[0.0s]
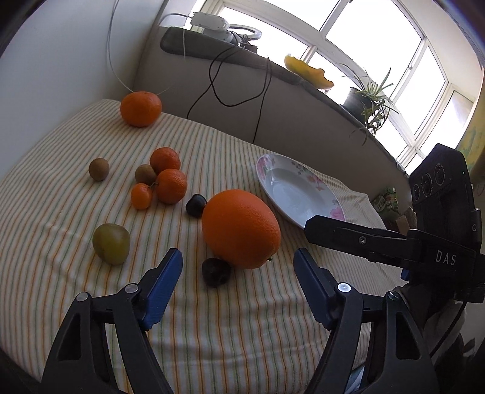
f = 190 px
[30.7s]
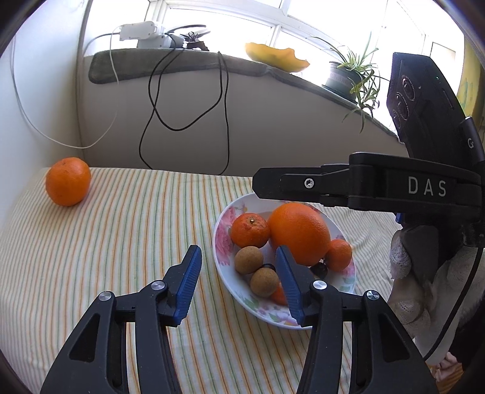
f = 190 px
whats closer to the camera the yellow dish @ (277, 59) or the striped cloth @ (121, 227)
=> Closer: the striped cloth
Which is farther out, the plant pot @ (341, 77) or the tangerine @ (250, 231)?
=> The plant pot is the more distant one.
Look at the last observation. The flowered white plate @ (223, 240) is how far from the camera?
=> About 18.0 centimetres from the camera.
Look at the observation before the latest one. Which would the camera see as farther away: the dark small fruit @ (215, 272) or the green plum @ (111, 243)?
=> The dark small fruit is more distant.
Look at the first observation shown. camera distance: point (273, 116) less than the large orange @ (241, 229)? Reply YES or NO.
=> NO
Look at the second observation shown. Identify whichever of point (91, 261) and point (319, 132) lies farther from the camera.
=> I'd go with point (319, 132).
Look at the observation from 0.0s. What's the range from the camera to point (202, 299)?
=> 13.4 centimetres or so.
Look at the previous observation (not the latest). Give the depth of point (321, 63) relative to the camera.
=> Point (321, 63) sits about 94.3 centimetres away.
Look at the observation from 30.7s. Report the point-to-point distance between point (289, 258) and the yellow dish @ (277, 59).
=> Estimated: 43.8 centimetres.
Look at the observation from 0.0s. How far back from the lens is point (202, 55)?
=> It's 37.5 centimetres away.
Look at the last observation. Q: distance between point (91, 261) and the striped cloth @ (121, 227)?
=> About 5.6 centimetres apart.
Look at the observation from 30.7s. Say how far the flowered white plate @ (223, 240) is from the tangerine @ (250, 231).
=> Roughly 3.0 centimetres in a straight line.
